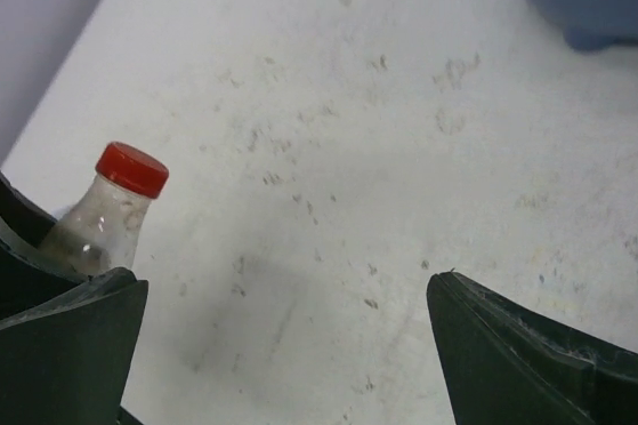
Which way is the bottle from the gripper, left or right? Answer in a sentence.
Measured against the claw, the bottle lies left.
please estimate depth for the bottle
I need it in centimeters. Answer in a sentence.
The camera sees the bottle at a depth of 28.8 cm.
